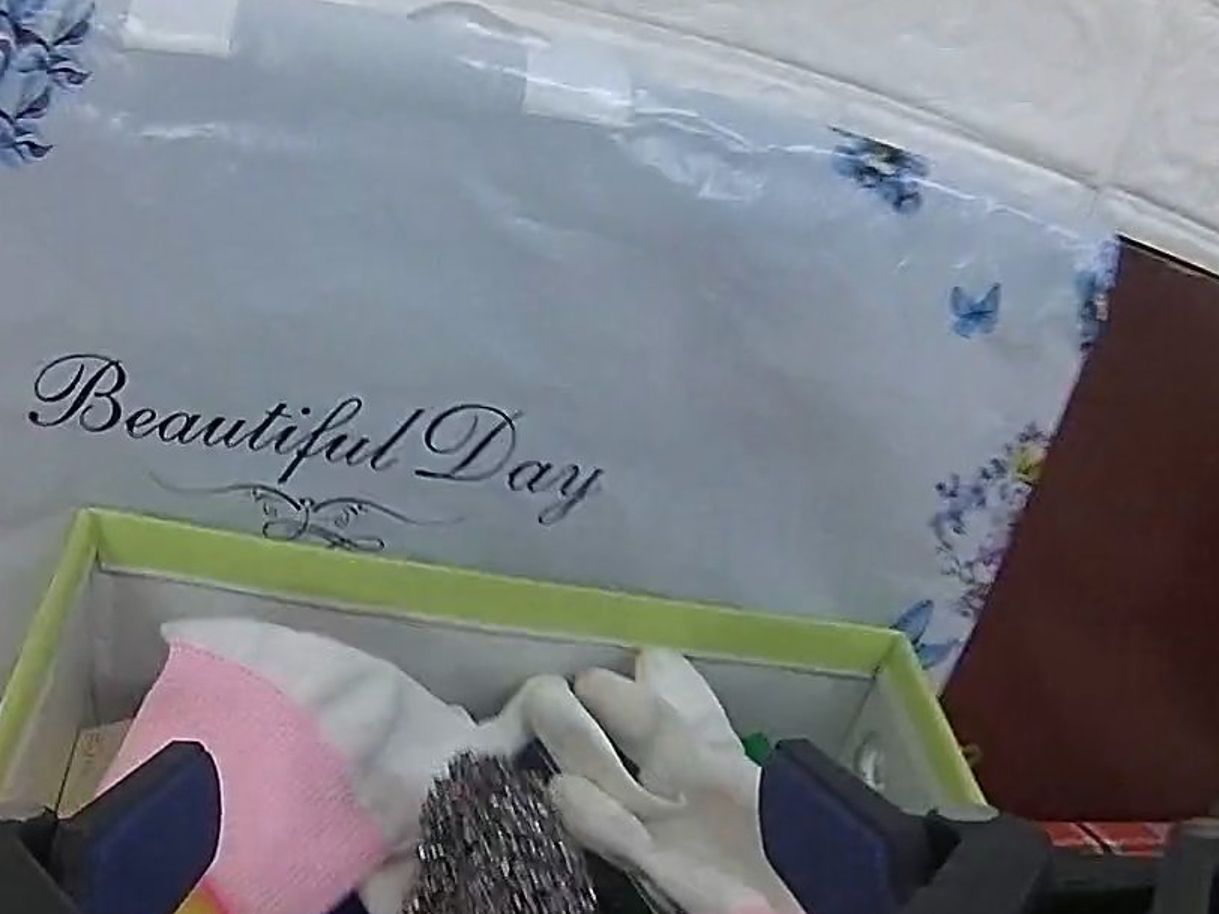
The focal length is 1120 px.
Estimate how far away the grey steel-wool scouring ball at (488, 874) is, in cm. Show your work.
Real size ~ 4.4 cm
Endpoints: (412, 874), (589, 874)
Size in the image = 589 - 412 = 177 px
Distance = focal length * real size / size in the image = 1120 * 4.4 / 177 = 27.8 cm
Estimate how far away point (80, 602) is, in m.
0.320
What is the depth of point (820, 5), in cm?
29.5
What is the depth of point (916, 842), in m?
0.101
